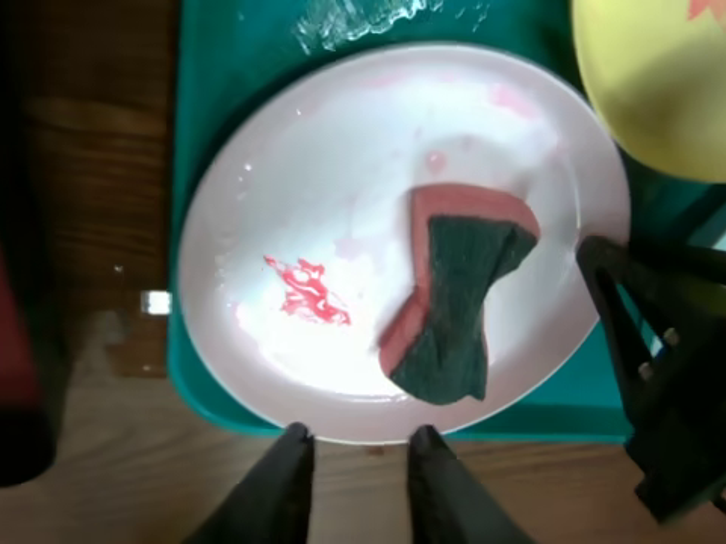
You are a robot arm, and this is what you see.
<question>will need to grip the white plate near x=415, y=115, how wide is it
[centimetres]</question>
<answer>~18.1 cm</answer>
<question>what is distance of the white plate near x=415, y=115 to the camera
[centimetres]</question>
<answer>~18.5 cm</answer>
